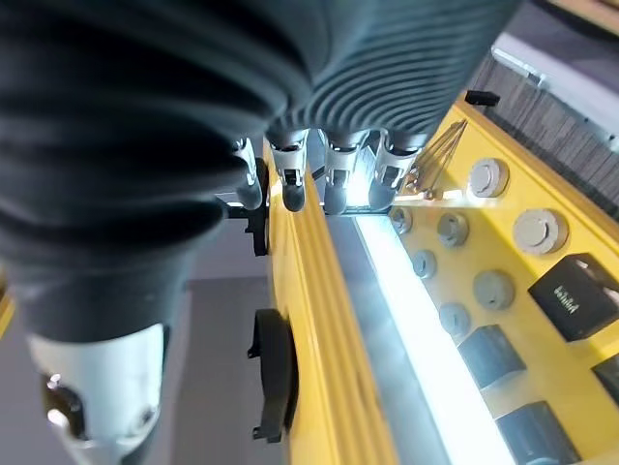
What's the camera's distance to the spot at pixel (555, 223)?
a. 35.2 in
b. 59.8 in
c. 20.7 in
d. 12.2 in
c.
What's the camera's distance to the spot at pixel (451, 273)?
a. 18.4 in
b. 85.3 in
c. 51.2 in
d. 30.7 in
d.
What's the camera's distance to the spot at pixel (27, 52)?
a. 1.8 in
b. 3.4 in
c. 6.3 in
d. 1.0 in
a.
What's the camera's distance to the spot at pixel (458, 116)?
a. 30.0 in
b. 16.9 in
a.
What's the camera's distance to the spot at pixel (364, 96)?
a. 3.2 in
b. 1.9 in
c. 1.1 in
a.
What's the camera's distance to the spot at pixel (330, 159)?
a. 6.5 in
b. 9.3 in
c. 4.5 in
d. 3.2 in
a.
